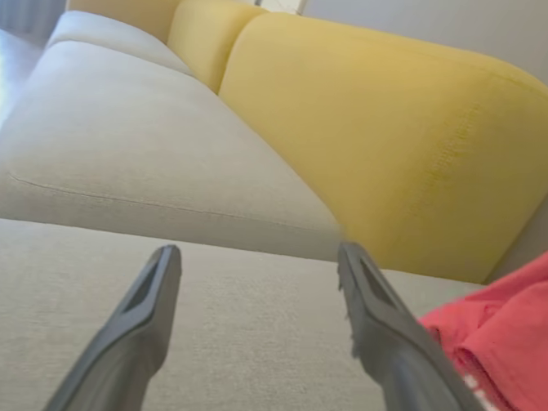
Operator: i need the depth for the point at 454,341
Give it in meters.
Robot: 0.304
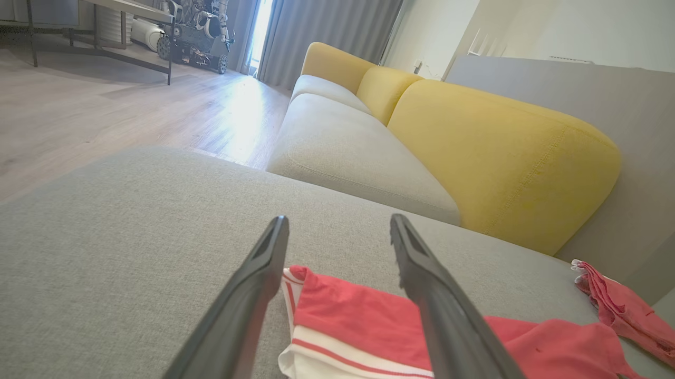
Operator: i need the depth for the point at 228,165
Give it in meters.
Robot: 0.436
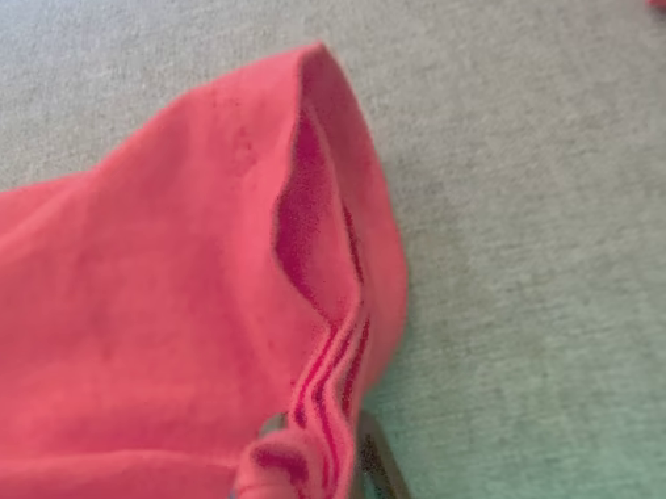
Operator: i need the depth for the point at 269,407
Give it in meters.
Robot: 0.097
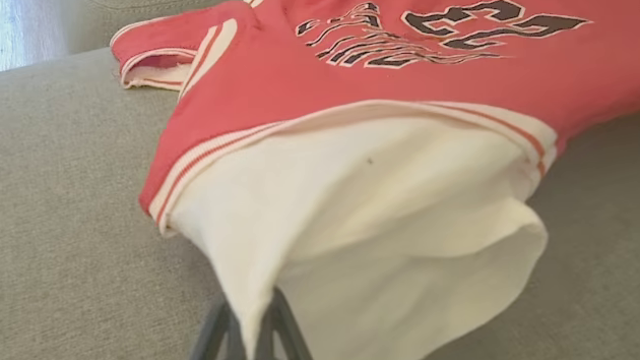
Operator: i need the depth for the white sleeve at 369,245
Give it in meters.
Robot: 0.127
